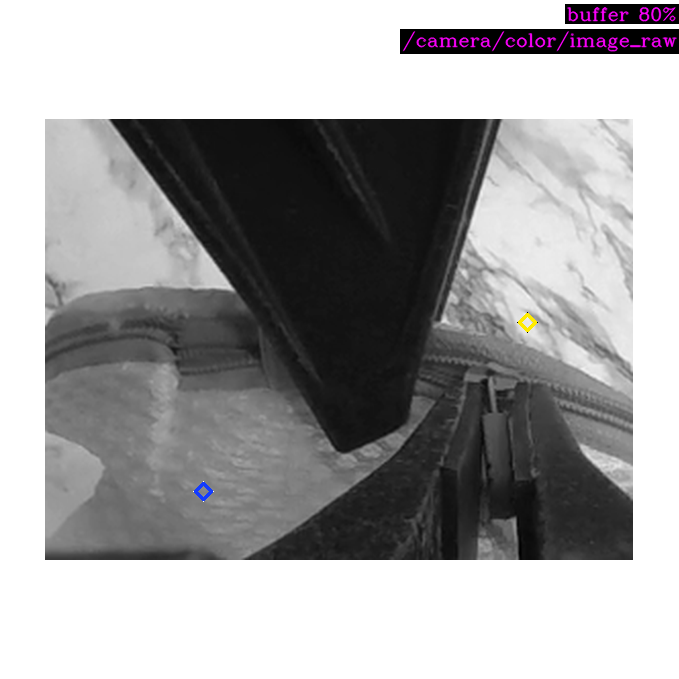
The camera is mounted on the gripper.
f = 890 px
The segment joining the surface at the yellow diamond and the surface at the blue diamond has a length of 11.3 inches.
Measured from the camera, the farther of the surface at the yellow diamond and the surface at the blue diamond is the surface at the yellow diamond.
